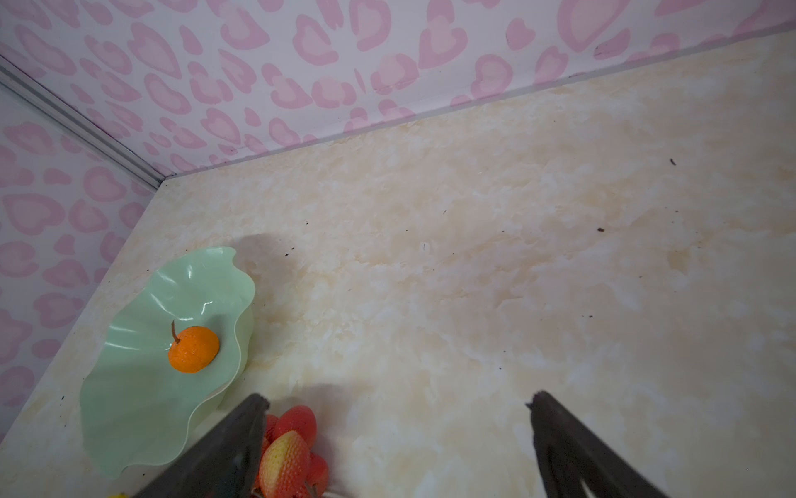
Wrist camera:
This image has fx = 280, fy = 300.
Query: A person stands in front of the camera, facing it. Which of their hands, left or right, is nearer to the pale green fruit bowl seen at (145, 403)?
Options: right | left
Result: right
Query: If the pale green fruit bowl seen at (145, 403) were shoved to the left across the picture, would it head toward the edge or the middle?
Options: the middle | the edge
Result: the edge
